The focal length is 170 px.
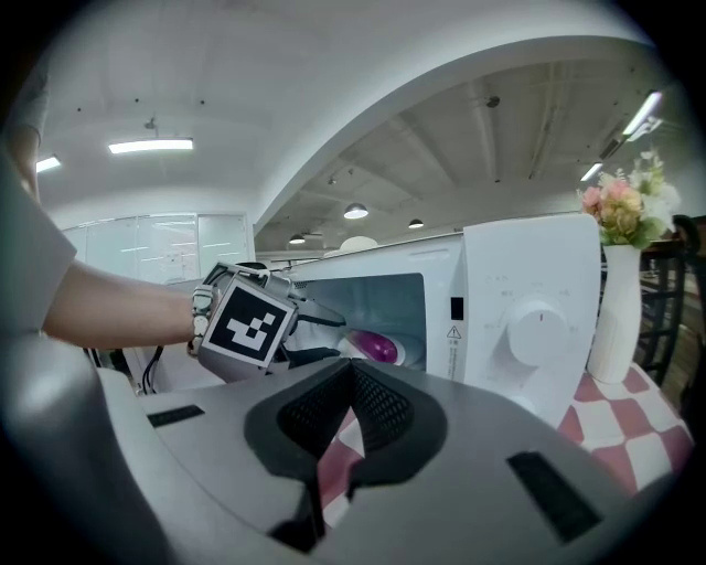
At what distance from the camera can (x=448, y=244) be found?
138mm

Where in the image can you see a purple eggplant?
(375, 347)

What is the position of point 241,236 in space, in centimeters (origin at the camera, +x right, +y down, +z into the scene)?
(-224.1, -85.6, 286.2)

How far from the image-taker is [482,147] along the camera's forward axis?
2305 millimetres

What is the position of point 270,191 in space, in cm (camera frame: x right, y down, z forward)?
(-129.0, -136.3, 223.0)

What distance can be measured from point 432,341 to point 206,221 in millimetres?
3860

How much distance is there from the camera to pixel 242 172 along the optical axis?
8.685ft

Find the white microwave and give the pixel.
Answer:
[528, 320]

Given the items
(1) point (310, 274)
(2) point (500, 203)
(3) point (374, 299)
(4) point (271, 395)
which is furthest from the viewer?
(2) point (500, 203)

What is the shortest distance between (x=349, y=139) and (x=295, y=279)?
59.66 inches

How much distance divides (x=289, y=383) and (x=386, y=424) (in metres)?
0.053

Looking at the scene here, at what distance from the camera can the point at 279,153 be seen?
6.364ft

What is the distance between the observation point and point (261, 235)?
4848 mm

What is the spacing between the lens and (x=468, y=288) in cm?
10.9

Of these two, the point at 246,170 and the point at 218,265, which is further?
the point at 246,170

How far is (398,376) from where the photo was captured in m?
0.079

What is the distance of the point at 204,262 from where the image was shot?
98.29 inches

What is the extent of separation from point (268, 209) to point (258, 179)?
3.101 feet

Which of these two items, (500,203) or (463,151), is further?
(500,203)
